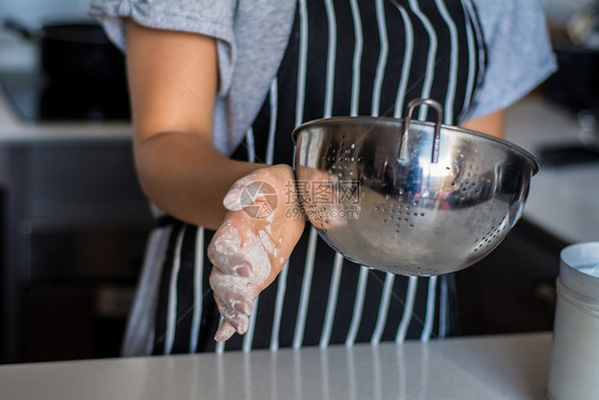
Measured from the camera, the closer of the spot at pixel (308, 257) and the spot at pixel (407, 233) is the spot at pixel (407, 233).
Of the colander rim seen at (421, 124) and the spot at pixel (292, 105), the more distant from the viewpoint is the spot at pixel (292, 105).
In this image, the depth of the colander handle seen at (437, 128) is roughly eight hundred thirty-five millimetres.
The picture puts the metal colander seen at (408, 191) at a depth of eight hundred fifty-six millimetres.
